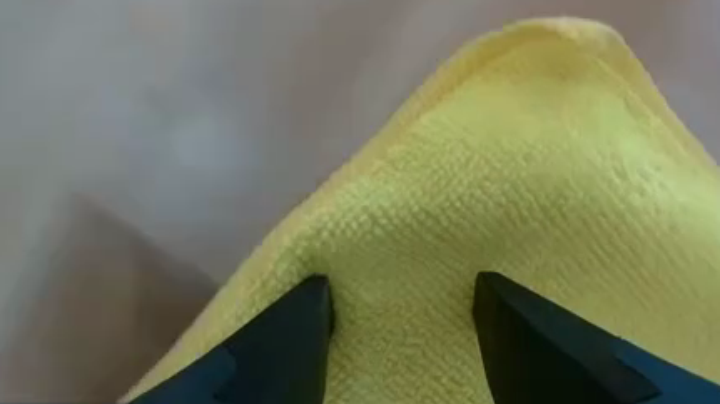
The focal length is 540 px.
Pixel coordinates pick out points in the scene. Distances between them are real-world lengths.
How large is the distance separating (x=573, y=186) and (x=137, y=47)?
8.9 cm

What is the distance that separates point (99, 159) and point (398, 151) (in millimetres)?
59

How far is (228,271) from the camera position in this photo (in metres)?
0.107

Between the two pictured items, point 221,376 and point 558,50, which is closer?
point 221,376

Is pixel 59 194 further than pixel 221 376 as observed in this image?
Yes

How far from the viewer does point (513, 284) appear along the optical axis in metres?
0.099

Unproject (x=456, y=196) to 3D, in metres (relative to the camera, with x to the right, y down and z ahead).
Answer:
(0.018, -0.001, 0.102)

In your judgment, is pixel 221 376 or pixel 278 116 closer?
pixel 221 376

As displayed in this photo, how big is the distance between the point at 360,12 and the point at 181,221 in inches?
2.18

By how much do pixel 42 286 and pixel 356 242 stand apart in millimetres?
62

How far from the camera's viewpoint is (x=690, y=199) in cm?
10.7

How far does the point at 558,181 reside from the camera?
0.340 ft

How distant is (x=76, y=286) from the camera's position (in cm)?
10.5

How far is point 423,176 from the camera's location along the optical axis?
10.2 cm

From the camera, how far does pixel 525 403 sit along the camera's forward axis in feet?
0.268

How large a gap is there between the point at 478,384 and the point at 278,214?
0.169ft

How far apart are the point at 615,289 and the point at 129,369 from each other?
0.097 metres

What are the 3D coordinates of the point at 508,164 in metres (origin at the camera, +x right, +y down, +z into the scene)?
(0.028, -0.007, 0.103)

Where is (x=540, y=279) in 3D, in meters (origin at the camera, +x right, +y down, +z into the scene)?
(0.035, 0.015, 0.106)

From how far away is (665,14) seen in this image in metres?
0.116

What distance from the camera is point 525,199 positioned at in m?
0.103
